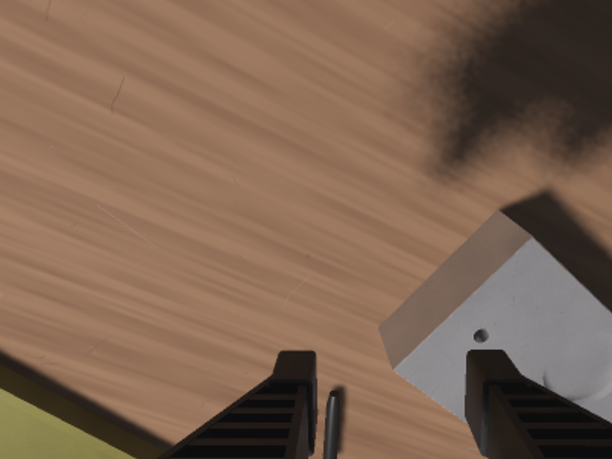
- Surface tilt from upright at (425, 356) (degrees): 90 degrees
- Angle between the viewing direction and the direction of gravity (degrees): 21 degrees
